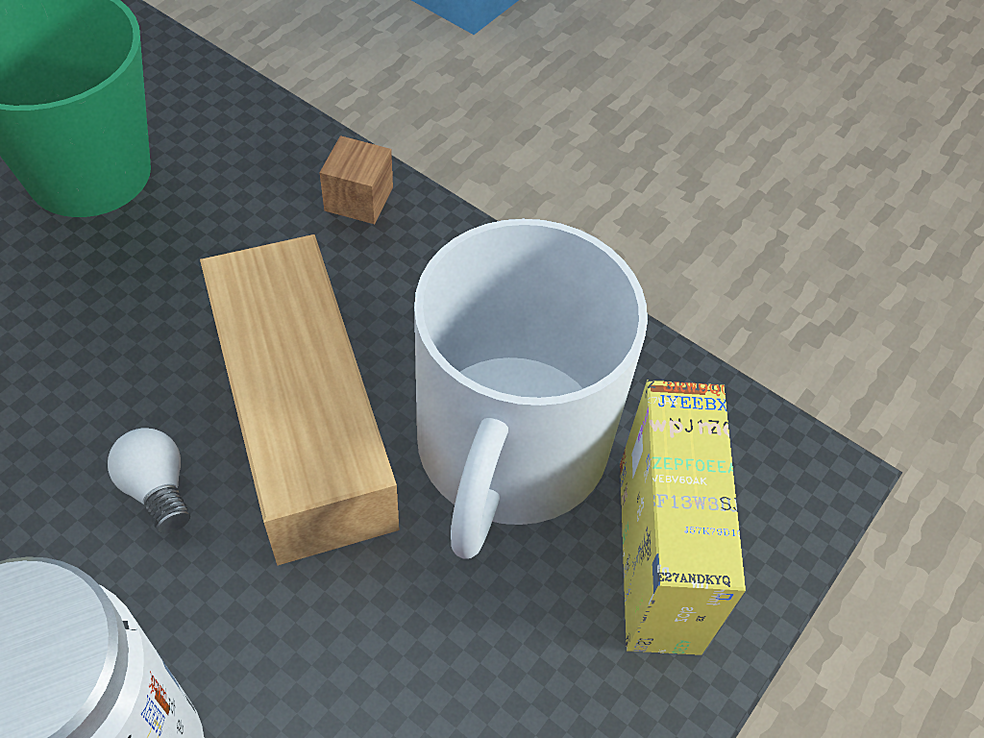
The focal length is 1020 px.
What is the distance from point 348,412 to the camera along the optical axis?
0.394 metres

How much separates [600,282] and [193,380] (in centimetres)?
18.5

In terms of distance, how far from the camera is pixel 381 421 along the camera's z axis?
1.447 ft

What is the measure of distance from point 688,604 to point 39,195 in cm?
35.3

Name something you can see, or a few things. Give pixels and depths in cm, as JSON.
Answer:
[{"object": "mug", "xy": [522, 342], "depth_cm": 44.8}, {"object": "box", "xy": [679, 520], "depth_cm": 34.8}]

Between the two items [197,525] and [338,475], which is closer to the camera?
[338,475]

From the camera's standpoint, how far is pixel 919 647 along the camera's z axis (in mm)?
1193

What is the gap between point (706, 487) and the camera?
1.165 ft

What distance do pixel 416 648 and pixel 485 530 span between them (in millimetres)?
52

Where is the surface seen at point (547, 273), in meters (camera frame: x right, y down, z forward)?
(0.022, -0.038, 0.407)

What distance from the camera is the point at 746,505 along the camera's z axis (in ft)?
1.401

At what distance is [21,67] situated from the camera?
48.7cm

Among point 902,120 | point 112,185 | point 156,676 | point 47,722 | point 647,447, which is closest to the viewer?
point 47,722

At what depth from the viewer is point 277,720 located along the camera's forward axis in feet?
1.210

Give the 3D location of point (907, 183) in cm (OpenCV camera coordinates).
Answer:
(66.0, -29.5, 162.0)

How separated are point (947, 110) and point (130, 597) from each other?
5.552 feet

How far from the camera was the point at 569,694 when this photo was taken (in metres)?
0.380

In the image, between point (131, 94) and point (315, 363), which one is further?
point (131, 94)
